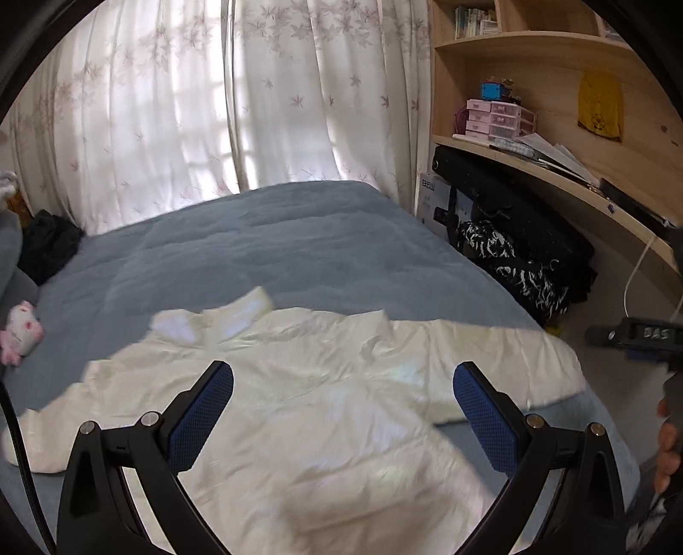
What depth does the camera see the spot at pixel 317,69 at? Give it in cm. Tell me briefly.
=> 77.8 centimeters or so.
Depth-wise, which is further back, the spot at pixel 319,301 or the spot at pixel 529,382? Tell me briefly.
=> That would be the spot at pixel 319,301.
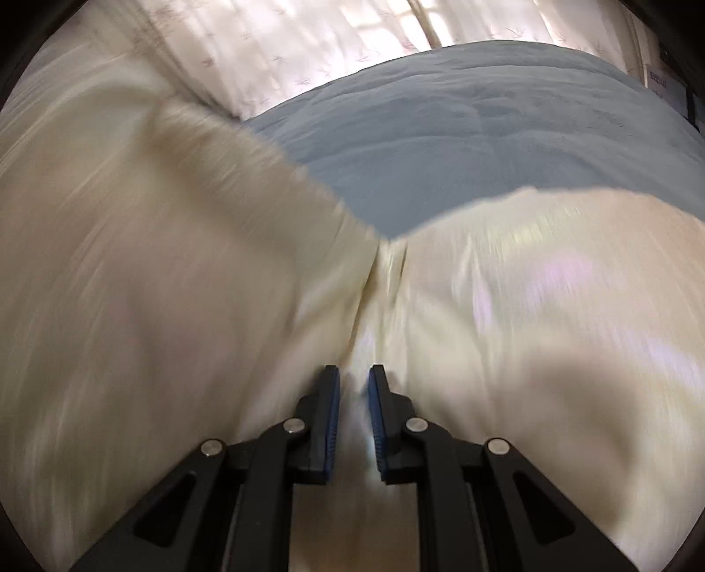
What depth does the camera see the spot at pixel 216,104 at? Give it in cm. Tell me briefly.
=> 89.4 centimeters or so.
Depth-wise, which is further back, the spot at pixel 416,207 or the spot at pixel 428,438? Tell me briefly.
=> That would be the spot at pixel 416,207.
